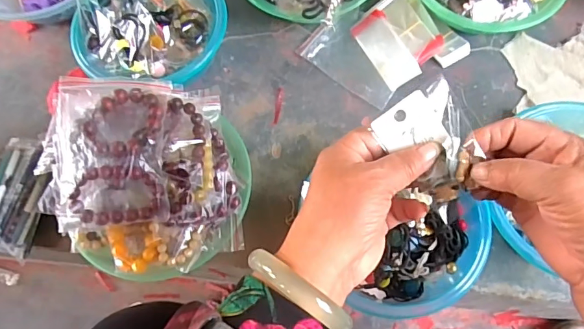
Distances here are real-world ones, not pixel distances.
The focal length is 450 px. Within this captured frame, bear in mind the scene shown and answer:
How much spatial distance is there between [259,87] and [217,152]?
0.585 ft

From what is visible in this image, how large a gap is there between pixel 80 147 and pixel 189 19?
274 millimetres

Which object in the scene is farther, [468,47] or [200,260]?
[468,47]

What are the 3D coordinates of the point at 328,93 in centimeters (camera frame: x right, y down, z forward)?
(5.7, -10.9, 68.8)

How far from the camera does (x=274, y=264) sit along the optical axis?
0.868ft

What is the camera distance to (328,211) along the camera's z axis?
0.263 m

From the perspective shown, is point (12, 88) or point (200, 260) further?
point (12, 88)

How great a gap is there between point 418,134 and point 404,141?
0.011 m

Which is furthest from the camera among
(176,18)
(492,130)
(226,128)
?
(176,18)

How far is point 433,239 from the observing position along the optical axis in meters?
0.549

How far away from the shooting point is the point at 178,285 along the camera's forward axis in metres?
0.790

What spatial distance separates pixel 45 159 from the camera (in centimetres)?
50.9

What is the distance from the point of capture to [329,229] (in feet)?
0.852

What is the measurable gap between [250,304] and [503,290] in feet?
1.442

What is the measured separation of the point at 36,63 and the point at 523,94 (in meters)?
0.768

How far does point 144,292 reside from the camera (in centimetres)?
79.6

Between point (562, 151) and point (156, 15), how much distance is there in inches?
22.08

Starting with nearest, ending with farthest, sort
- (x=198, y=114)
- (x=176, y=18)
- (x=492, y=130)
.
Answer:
(x=492, y=130) < (x=198, y=114) < (x=176, y=18)

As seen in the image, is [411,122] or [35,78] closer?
[411,122]

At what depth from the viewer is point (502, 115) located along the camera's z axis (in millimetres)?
651

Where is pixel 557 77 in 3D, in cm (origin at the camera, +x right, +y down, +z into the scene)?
(40.4, -13.3, 67.2)

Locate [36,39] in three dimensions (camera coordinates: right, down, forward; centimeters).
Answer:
(-42.5, -20.8, 76.4)

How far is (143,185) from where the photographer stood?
0.480m
